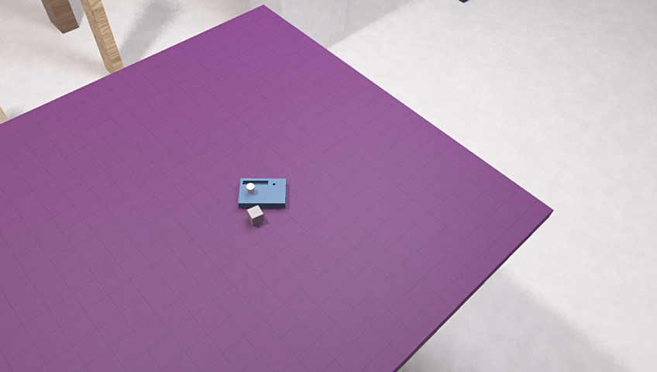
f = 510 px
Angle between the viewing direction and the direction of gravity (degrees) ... 38 deg
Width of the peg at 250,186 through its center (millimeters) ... 16 mm
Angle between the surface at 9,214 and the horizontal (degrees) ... 0 deg
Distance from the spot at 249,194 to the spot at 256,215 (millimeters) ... 60 mm
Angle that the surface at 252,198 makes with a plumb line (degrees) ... 89 deg
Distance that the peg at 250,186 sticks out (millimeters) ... 16 mm
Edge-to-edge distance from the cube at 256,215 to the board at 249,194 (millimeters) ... 10 mm
